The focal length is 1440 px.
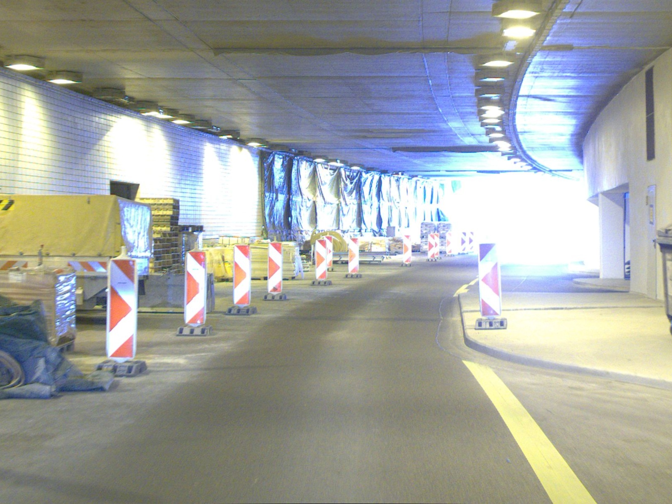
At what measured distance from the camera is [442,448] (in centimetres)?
1012

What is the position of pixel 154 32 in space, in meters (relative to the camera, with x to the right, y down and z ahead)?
(-2.78, -3.33, 22.02)

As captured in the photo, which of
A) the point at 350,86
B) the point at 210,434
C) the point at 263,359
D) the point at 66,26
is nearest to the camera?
the point at 210,434

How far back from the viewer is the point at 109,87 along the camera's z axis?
101 feet

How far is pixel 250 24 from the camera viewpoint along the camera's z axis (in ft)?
68.5

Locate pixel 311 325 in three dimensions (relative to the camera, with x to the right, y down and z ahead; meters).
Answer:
(-0.37, 1.13, 22.21)

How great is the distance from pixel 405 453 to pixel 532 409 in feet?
9.00

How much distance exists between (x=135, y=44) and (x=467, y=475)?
51.1 ft

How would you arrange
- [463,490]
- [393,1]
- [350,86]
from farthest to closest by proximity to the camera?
[350,86]
[393,1]
[463,490]

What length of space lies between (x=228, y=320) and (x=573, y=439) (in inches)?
512

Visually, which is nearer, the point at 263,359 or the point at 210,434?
the point at 210,434

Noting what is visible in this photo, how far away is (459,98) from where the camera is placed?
3313 centimetres

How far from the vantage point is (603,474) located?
9035 millimetres

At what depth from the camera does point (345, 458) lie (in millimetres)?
9556

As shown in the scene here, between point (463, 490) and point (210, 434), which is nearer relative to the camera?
point (463, 490)

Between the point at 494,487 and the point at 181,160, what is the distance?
31.9 metres

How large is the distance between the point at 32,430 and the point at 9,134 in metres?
15.7

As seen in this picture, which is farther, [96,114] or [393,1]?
[96,114]

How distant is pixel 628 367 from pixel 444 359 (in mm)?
2823

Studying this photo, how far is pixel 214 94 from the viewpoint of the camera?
32333 millimetres

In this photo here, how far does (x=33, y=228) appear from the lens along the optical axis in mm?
20891

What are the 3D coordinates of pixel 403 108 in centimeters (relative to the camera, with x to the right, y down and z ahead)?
(170, -357, 3617)

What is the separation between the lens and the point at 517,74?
26.7 meters
